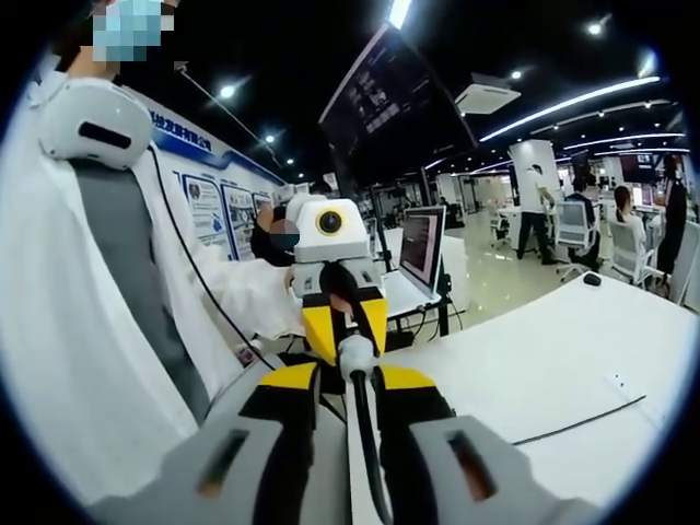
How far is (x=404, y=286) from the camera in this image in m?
0.737

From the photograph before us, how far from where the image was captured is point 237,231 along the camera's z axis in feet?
8.299

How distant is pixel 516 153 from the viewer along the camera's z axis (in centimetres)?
426.2

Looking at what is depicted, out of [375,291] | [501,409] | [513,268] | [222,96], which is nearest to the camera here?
[375,291]

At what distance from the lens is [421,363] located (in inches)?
21.69

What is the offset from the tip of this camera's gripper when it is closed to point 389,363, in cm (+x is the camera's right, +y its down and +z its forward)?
(10.6, 21.5, 46.1)

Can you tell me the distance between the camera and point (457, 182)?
16.522 feet

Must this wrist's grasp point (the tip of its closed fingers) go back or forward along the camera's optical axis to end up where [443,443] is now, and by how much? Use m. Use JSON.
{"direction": "back", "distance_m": 0.078}

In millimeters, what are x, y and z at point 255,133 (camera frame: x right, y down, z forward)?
(-1483, -2027, 2985)

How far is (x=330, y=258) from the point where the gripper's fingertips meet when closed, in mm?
136

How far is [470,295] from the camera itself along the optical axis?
7.890 feet

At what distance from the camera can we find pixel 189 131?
166.1cm

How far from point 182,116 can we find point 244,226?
162.8cm

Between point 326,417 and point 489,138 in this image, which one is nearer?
point 326,417

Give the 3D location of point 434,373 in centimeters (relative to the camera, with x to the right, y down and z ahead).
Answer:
(21.0, 27.3, 49.6)

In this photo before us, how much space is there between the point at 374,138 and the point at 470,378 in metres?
0.708

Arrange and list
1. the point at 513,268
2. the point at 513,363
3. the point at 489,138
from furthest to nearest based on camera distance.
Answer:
the point at 489,138 > the point at 513,268 > the point at 513,363

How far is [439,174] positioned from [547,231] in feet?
10.662

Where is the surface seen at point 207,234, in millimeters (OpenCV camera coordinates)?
(-1363, -273, 1889)

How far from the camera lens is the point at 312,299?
185 millimetres

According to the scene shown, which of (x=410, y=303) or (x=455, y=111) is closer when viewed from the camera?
(x=455, y=111)

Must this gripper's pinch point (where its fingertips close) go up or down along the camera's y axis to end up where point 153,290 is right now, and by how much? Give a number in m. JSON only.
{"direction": "up", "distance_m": 0.031}

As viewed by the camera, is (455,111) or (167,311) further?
(455,111)

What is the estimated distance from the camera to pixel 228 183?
2447 mm

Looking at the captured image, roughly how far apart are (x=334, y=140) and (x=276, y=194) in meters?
3.829

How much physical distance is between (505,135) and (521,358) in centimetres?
617.6

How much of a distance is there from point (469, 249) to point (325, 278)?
4727mm
